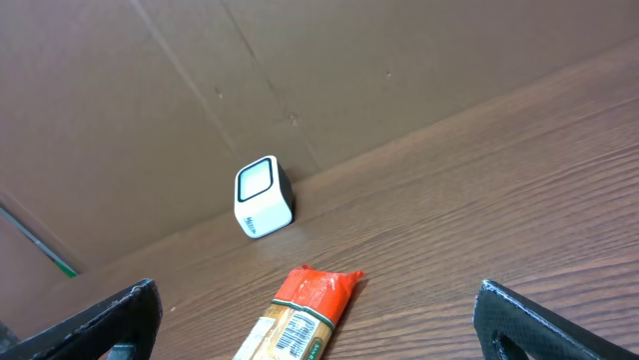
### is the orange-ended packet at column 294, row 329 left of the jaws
yes

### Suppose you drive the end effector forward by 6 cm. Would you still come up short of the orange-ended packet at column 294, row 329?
yes

